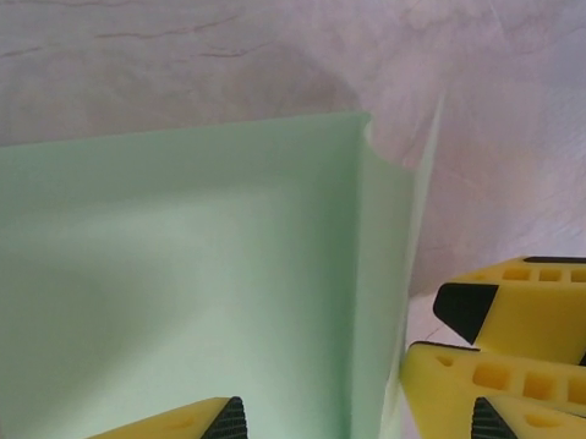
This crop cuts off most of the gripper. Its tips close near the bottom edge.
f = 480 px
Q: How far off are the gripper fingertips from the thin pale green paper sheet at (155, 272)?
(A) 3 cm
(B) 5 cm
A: (B)
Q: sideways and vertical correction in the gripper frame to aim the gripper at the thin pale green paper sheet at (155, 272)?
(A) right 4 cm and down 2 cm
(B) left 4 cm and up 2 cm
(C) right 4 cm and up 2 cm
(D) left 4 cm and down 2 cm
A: (B)
